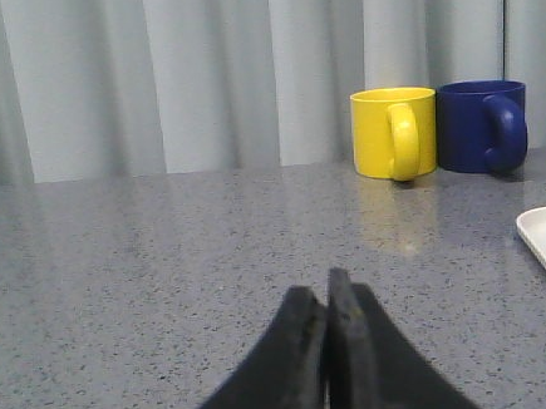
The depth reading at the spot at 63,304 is 42.6 cm.
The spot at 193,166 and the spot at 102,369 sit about 42.1 cm from each other.
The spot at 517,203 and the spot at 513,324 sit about 20.7 cm from each other.
